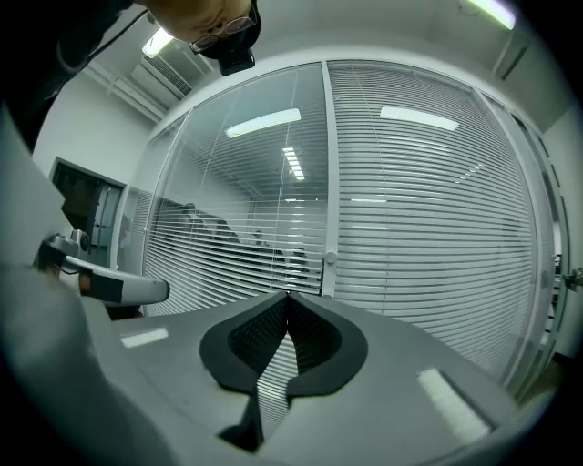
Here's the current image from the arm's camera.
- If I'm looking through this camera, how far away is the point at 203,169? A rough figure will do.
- roughly 620 mm
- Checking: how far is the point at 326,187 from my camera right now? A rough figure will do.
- roughly 424 mm
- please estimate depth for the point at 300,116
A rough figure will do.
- roughly 514 mm
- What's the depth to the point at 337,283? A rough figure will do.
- roughly 361 mm
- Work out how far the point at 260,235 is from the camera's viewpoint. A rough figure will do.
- roughly 458 mm
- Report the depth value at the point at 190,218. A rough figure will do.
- roughly 579 mm
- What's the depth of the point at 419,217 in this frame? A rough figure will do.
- roughly 328 mm
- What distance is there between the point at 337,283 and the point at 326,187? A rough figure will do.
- roughly 293 mm
